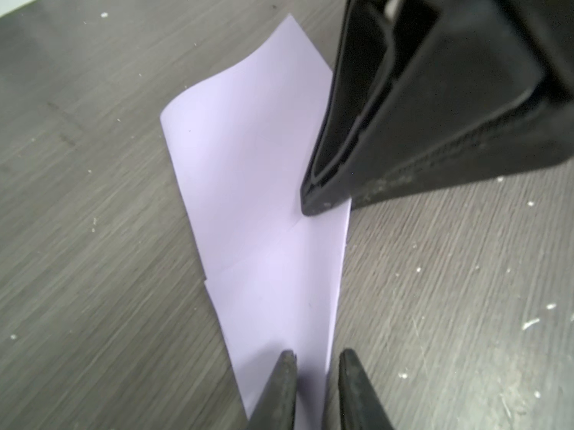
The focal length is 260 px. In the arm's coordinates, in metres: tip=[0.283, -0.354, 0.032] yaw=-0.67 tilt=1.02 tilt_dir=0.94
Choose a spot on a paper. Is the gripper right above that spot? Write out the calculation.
Paper: at (241, 125)
Where the gripper would land: (315, 371)
Gap right in the picture ≈ -0.049 m
Gap up in the picture ≈ 0.141 m
Picture right, in the arm's axes = (cos(yaw), sin(yaw)) = (cos(-0.67), sin(-0.67)) = (0.784, -0.621)
Picture up, in the arm's axes = (-sin(yaw), cos(yaw)) = (0.621, 0.784)
Move = gap right × picture right + gap up × picture up = -0.049 × (0.784, -0.621) + 0.141 × (0.621, 0.784) = (0.049, 0.141) m
New position = tip + move = (0.283, -0.354) + (0.049, 0.141) = (0.332, -0.213) m
Length of the move = √(0.049² + 0.141²) = 0.149 m
Lined up (within 0.02 m)? 0.149 ≥ 0.02, so no
